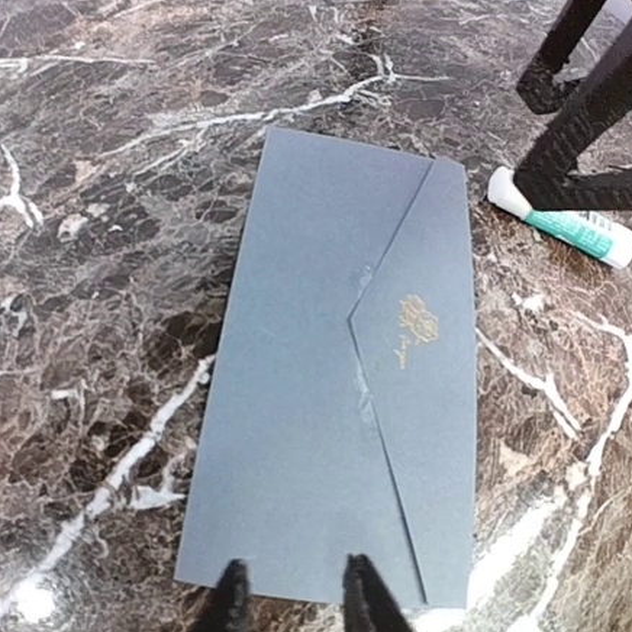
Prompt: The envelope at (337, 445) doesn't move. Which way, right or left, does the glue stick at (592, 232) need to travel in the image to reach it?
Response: left

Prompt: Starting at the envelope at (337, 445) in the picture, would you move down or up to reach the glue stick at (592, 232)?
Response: up

